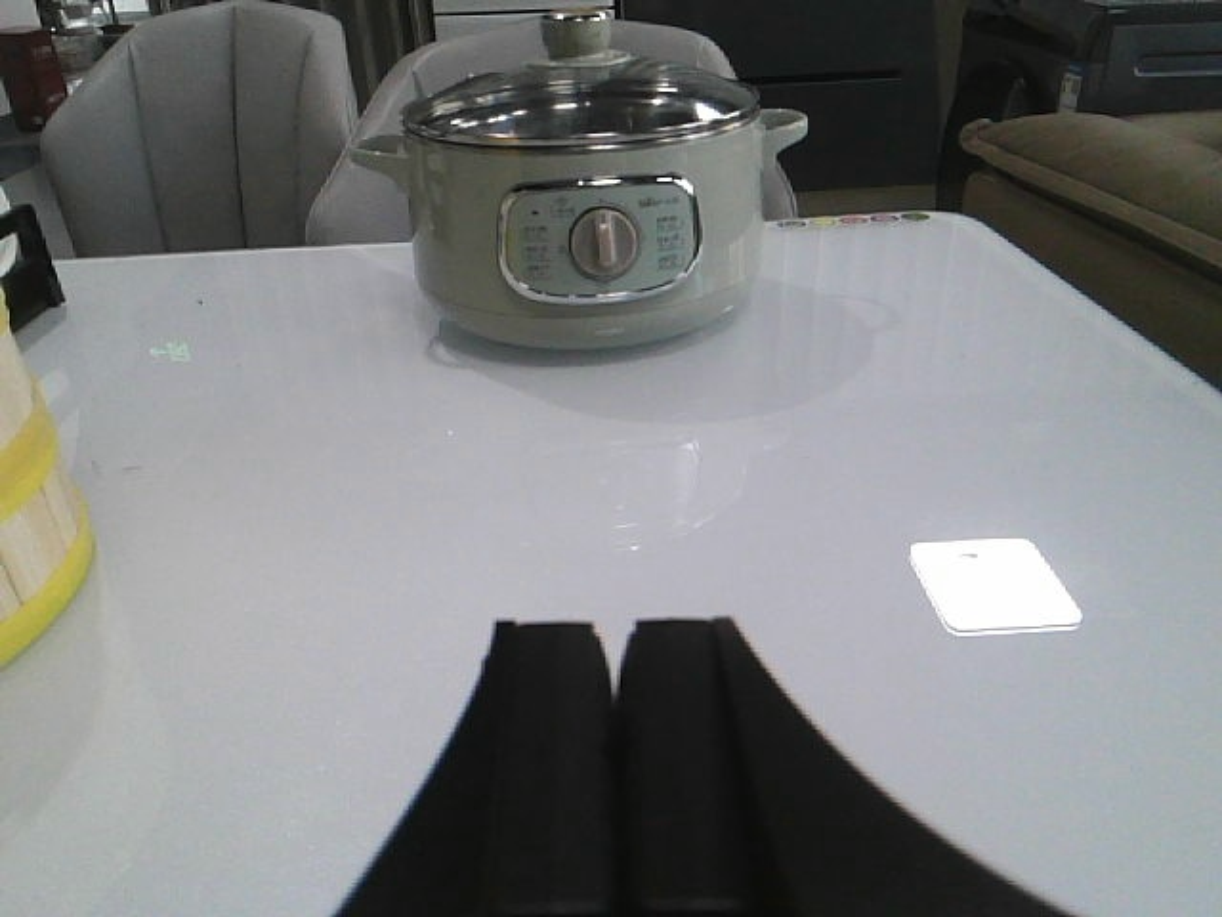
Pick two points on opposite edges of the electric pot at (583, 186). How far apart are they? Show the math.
Actual size ≈ 25.9 cm
Opposite edges: (408, 105), (751, 281)
Size in pixels = √((751 - 408)² + (281 - 105)²) = 386 px
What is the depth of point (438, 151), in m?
0.564
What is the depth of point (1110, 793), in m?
0.306
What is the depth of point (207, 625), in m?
0.395
